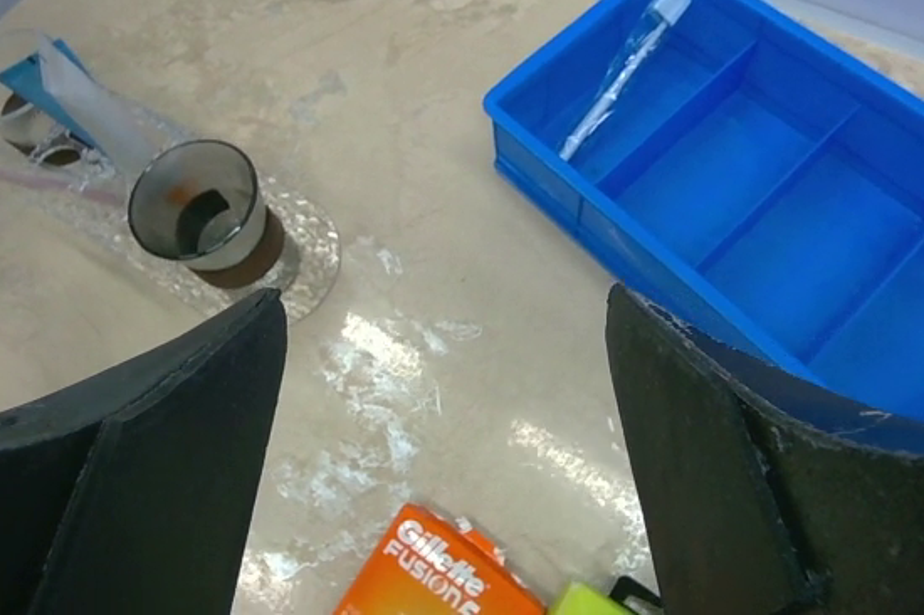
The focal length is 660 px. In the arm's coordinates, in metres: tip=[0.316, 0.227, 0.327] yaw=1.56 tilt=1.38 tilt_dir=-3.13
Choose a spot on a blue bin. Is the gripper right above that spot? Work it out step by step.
Blue bin: at (573, 189)
Going straight down, the gripper lands at: (502, 484)
Offset right in the picture ≈ 0.054 m
Offset up in the picture ≈ 0.161 m
Picture right, in the arm's axes = (cos(yaw), sin(yaw)) = (cos(1.56), sin(1.56)) = (0.011, 1.000)
Picture up, in the arm's axes = (-sin(yaw), cos(yaw)) = (-1.000, 0.011)
Move = offset right × picture right + offset up × picture up = 0.054 × (0.011, 1.000) + 0.161 × (-1.000, 0.011) = (-0.160, 0.056) m
New position = tip + move = (0.316, 0.227) + (-0.160, 0.056) = (0.156, 0.283) m
Length of the move = √((-0.160)² + 0.056²) = 0.170 m
Lined up (within 0.02 m)? 0.170 ≥ 0.02, so no
